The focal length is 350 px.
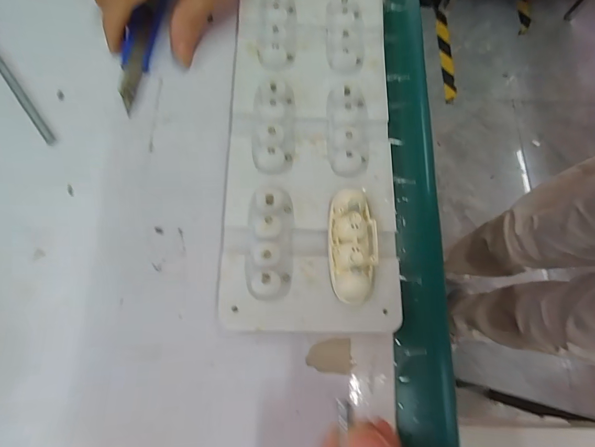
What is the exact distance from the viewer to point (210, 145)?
0.239 metres

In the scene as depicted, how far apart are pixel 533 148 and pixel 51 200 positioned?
4.664 ft

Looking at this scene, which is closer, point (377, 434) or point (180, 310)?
point (377, 434)

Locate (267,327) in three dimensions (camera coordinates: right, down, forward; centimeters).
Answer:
(-1.6, 5.5, 18.6)

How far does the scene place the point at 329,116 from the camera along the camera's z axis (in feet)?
0.742

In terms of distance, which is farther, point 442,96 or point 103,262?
point 442,96

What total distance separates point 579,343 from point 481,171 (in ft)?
2.317

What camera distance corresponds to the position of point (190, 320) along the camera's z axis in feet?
0.664

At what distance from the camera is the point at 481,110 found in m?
1.262

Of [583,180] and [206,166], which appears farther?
[583,180]

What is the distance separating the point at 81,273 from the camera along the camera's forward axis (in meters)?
0.204

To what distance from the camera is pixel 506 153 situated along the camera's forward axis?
4.005 feet

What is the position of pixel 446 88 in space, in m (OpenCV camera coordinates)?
(0.523, -0.472, 1.243)

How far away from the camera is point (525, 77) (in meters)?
1.308

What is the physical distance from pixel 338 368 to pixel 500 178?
120.2 cm

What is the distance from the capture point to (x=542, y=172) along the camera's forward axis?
4.011 ft

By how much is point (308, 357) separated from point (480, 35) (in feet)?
5.051

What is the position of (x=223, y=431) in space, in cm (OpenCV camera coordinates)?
(-3.9, 11.0, 18.8)

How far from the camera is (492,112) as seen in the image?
1266 millimetres

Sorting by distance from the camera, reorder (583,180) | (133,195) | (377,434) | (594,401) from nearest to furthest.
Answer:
(377,434)
(133,195)
(583,180)
(594,401)

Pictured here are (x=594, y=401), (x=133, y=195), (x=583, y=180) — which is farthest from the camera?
(x=594, y=401)

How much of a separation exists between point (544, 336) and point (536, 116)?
36.46 inches

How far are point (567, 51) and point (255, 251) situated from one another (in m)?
1.726
